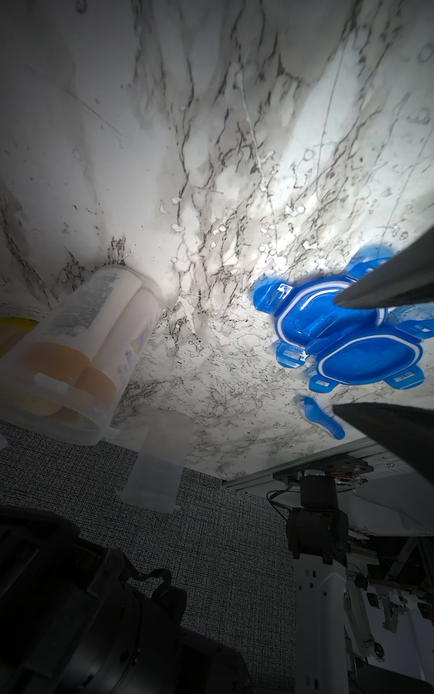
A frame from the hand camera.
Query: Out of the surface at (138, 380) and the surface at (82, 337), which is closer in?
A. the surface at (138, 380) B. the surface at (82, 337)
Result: B
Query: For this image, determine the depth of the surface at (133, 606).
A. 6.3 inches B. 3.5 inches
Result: A
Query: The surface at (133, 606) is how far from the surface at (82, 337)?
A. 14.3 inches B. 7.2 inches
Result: B
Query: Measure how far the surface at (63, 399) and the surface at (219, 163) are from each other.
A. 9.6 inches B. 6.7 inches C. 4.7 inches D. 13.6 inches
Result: B
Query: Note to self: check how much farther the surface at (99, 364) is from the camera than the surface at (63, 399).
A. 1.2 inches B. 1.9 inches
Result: A
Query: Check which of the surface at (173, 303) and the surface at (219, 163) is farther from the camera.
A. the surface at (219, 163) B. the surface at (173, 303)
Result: B
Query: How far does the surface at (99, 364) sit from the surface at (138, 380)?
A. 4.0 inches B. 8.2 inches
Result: B
